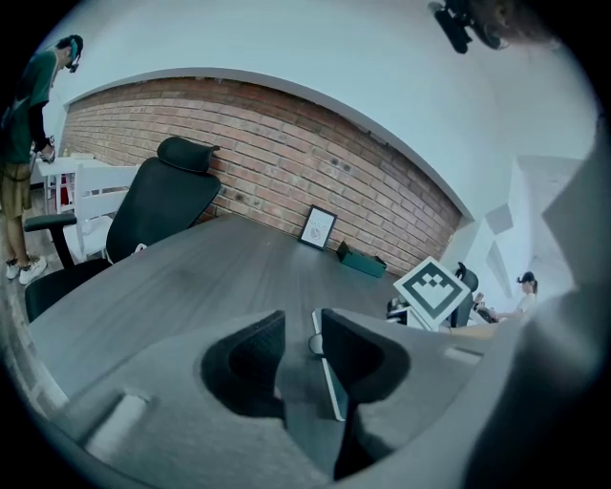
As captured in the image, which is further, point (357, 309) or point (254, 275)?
point (357, 309)

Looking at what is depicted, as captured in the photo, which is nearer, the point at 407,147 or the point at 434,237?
the point at 407,147

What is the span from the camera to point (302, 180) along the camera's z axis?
68.8 centimetres

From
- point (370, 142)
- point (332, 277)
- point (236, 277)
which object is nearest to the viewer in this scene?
point (236, 277)

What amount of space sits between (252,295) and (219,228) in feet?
1.071

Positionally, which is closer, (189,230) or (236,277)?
(236,277)

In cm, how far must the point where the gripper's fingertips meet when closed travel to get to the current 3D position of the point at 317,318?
20.6

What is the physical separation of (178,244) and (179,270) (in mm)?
107

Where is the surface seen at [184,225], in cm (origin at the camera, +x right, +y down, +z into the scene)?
(-44.9, -5.8, 44.9)

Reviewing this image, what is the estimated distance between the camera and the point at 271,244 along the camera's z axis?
21.33 inches

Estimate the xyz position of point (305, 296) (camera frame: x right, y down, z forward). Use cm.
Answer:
(0.4, 13.7, 34.1)

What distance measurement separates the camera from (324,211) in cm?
72.8

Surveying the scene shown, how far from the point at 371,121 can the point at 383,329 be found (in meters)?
0.780

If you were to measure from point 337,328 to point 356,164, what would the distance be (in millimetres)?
789

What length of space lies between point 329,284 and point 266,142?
699 millimetres

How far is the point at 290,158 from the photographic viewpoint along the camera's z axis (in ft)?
2.132

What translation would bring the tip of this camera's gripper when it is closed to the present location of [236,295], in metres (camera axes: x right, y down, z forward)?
(-0.139, 0.052, 0.144)

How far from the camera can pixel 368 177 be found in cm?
70.1

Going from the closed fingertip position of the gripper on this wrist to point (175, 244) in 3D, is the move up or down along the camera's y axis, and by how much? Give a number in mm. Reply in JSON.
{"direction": "up", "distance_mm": 46}

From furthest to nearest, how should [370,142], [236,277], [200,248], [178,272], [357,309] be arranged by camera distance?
[370,142], [357,309], [200,248], [236,277], [178,272]

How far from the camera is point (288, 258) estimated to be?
1.639 feet

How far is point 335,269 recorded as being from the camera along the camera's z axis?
58.0 cm

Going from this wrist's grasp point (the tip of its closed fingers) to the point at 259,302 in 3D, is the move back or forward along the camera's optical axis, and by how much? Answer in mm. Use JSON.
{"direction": "forward", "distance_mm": 154}

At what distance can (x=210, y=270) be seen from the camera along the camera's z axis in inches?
10.95

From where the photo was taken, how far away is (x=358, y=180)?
0.705 metres

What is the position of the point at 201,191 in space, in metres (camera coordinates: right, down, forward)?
(-0.413, -0.201, 0.494)

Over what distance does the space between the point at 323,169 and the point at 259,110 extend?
454 mm
